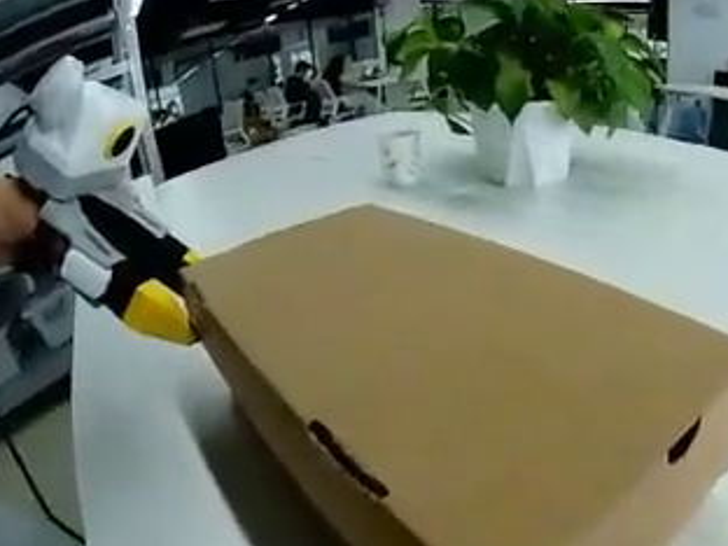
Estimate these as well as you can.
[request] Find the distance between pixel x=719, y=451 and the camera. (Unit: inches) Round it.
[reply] About 5 in
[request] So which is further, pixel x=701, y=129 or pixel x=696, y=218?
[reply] Pixel x=701, y=129
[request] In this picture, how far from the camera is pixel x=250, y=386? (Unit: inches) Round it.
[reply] About 8 in
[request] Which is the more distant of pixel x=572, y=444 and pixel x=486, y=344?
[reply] Pixel x=486, y=344
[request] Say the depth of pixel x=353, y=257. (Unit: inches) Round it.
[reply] About 11 in
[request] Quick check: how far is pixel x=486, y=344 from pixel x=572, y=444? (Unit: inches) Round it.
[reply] About 2 in
